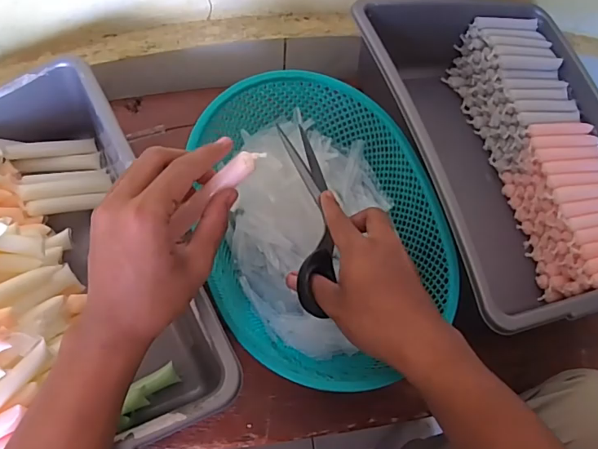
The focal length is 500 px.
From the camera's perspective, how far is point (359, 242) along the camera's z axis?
395mm

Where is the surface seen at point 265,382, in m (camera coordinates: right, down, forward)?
(-0.031, 0.154, 0.471)

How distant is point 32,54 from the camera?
1.789ft

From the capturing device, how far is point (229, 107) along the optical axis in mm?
493

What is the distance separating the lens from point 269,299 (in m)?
0.481

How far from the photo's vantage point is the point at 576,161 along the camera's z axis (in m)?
0.517

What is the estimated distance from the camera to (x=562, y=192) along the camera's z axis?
50.8cm

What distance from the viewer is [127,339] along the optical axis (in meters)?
0.297

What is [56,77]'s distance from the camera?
46.0cm

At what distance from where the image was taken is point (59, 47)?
556mm

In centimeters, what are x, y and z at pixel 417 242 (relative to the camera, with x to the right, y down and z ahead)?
(12.0, 1.4, 49.6)
